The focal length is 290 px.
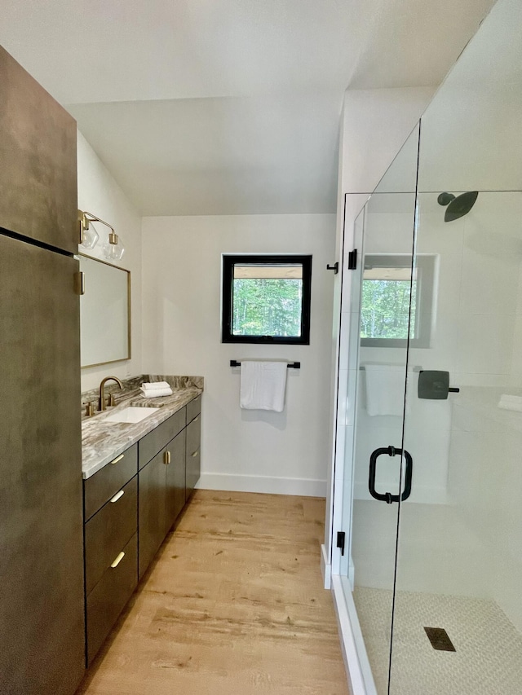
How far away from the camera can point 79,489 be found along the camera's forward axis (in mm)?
1006

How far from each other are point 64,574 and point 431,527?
5.08 ft

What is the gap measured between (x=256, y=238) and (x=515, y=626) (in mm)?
2622

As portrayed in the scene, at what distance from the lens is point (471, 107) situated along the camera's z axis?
1124mm

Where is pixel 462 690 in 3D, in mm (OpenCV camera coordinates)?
(703, 1201, 1014)

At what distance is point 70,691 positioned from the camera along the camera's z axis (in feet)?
3.22

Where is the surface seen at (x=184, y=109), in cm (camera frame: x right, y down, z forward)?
(-42, -130, 159)

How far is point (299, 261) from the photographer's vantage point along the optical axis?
2434 millimetres

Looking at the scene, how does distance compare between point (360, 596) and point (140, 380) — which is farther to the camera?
point (140, 380)

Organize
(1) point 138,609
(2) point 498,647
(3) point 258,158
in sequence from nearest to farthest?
(2) point 498,647 < (1) point 138,609 < (3) point 258,158

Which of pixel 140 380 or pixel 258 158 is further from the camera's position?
pixel 140 380

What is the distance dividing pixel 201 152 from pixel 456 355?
192 centimetres

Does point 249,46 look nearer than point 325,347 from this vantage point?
Yes

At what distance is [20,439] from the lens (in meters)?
0.77

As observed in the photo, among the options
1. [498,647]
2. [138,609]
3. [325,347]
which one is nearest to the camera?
[498,647]

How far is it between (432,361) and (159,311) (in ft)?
6.85

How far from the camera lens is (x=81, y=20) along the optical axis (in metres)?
1.14

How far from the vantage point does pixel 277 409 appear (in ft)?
7.80

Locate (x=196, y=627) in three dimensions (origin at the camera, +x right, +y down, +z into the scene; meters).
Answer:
(-0.30, 1.32, 1.36)

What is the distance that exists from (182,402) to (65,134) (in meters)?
1.56

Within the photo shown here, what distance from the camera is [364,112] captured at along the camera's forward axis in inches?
57.4

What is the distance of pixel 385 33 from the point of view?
116 cm

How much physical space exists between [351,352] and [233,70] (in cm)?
144
